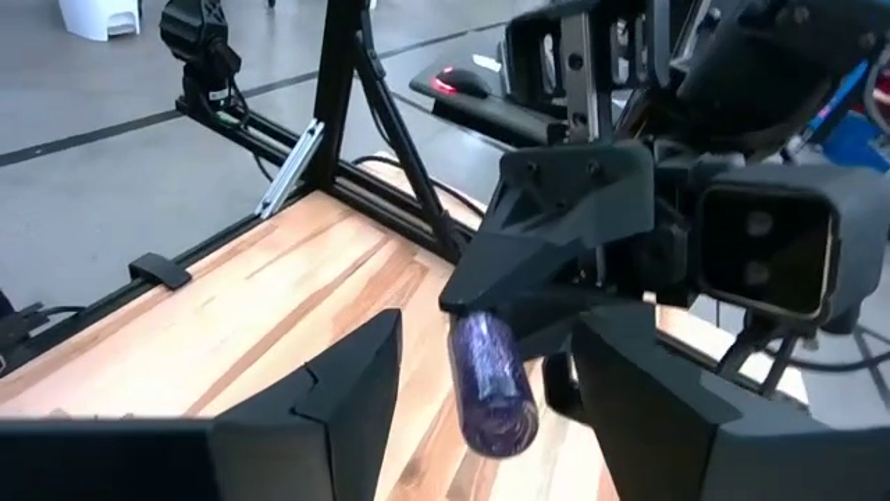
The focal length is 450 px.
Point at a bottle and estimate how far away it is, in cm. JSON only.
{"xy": [490, 375], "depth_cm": 10.0}
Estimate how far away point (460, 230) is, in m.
0.669
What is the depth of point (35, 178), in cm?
161.4
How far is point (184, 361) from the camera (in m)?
0.420
